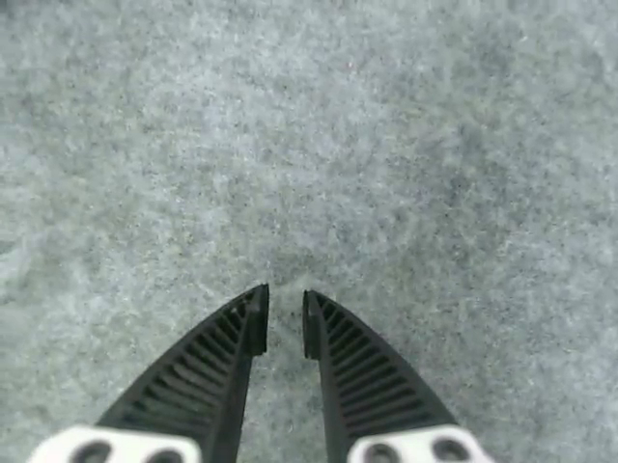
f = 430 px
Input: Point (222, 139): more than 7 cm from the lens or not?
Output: yes
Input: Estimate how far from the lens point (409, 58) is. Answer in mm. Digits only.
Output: 157
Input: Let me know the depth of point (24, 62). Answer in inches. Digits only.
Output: 5.9
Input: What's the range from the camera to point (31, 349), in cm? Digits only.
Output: 13.7
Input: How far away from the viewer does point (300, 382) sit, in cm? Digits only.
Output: 14.0
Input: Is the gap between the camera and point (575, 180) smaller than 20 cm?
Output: yes
